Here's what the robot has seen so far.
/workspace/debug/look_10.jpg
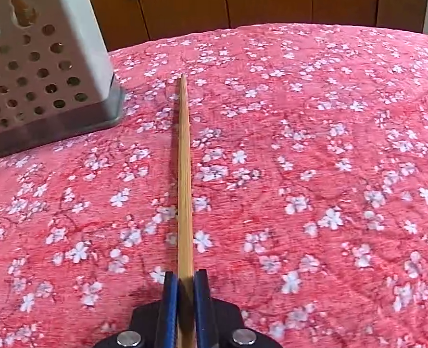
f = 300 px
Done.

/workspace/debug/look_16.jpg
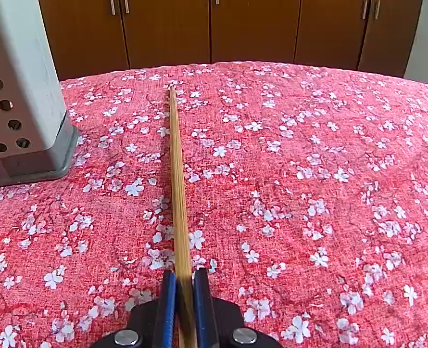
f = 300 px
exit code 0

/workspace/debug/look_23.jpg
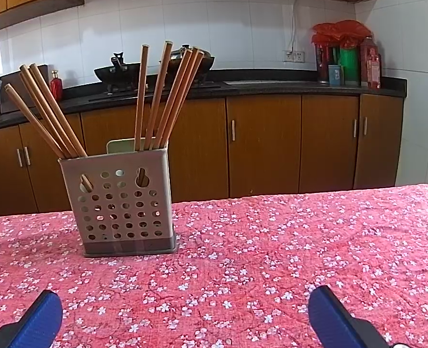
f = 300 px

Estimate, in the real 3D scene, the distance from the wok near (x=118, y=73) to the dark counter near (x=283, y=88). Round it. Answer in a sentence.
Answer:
I'd say 89 cm.
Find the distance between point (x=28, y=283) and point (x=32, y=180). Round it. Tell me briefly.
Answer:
Approximately 143 cm.
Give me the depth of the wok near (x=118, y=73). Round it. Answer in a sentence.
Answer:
The depth is 152 cm.
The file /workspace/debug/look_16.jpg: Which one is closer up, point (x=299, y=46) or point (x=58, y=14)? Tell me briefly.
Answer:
Point (x=58, y=14), I think.
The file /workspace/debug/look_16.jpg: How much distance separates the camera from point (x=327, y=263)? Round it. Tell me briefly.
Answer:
Around 13 cm.
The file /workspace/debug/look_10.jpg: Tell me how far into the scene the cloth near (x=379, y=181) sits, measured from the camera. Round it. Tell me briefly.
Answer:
Around 15 cm.
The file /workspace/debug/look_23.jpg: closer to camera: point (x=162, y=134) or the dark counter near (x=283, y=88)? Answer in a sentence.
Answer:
It looks like point (x=162, y=134) is nearer.
